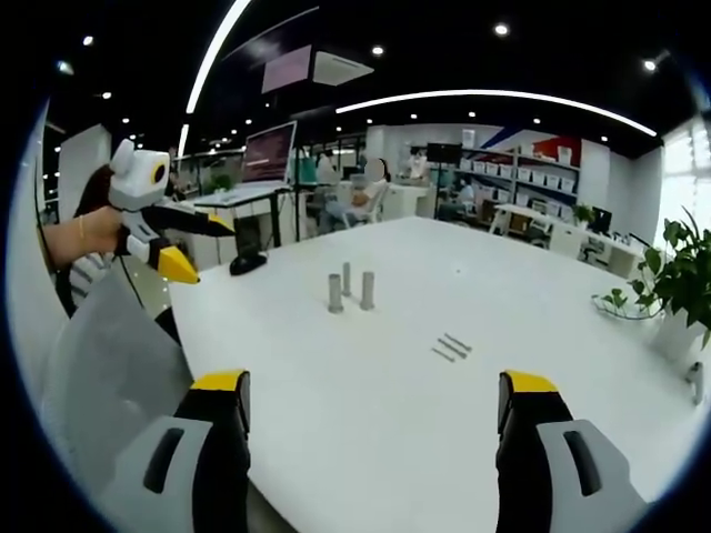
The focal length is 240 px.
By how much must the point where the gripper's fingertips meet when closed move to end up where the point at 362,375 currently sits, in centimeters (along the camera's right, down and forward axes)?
(-0.9, 6.9, 14.5)

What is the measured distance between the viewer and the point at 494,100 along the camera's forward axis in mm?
3568

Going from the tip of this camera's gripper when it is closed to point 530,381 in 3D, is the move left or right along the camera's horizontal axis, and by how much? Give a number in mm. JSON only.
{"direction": "right", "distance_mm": 95}

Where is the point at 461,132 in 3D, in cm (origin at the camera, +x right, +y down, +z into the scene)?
(228.5, -333.3, 466.3)

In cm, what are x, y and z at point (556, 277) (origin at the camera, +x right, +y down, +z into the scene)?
(60.9, 2.2, 57.9)

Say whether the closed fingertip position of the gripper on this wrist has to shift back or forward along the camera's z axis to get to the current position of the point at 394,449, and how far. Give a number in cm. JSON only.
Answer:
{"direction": "forward", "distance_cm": 5.2}

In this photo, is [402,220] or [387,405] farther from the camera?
[402,220]

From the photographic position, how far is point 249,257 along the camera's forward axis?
1.793 ft

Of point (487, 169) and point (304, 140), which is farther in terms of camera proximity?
point (487, 169)

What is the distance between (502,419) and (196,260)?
8.088 ft

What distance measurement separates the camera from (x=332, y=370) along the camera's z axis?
27.6 cm

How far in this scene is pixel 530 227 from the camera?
12.629 ft

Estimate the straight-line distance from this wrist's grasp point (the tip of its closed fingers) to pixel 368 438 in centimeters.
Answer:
12.3

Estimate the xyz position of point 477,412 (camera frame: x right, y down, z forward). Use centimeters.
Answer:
(12.5, 16.2, 21.1)

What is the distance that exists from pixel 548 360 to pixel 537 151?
5.66 meters

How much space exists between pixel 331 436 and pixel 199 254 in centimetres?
229.9

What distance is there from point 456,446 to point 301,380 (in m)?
0.19

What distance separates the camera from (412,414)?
217 millimetres

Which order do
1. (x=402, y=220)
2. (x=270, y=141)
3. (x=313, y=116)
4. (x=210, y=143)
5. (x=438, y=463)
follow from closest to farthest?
(x=438, y=463), (x=270, y=141), (x=402, y=220), (x=313, y=116), (x=210, y=143)

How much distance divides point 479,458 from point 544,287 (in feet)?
1.75

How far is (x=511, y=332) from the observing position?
34.4 cm

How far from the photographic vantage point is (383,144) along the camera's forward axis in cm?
564.6

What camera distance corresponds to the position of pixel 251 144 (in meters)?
0.83

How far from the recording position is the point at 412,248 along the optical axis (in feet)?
2.45

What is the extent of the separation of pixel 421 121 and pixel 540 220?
4239 millimetres

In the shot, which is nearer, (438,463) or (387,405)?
(438,463)

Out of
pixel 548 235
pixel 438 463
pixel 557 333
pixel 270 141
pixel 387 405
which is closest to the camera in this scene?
pixel 438 463
